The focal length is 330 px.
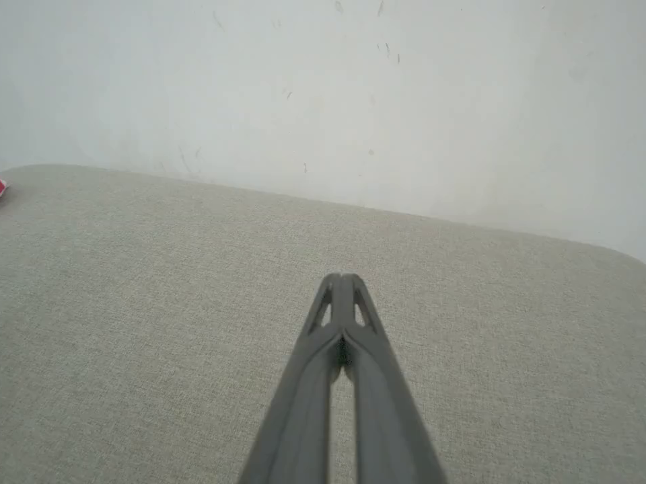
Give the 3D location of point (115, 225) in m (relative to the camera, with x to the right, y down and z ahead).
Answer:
(-0.245, -0.019, 0.405)

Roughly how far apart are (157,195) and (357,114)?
336 mm

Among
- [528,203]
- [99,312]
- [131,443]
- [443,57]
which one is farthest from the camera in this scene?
[528,203]

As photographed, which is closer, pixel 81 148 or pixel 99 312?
pixel 99 312

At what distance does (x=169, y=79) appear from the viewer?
0.61m

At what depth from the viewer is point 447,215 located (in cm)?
61.7

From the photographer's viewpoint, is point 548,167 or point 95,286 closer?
point 95,286

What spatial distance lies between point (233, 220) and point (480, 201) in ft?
1.41

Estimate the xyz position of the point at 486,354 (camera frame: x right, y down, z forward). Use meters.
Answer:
(0.135, 0.094, 0.269)

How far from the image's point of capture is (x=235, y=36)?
543 millimetres

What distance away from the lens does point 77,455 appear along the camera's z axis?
214 millimetres

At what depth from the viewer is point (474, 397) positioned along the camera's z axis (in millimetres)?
238

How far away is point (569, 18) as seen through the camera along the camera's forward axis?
1.346 feet

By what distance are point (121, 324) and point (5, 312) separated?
108 millimetres

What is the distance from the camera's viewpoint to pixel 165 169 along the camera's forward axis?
73.3 cm

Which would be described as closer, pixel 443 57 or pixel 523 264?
pixel 523 264

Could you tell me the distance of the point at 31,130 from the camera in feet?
2.54

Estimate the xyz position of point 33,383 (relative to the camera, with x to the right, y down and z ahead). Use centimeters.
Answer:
(-21.0, 10.3, 24.7)

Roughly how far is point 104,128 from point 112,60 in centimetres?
15.3

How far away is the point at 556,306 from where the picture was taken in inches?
12.75

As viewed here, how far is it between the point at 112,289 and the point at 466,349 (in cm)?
31.8

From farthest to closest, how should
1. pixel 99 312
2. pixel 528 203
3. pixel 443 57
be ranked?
pixel 528 203 > pixel 443 57 > pixel 99 312

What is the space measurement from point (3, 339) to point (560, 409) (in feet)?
1.44
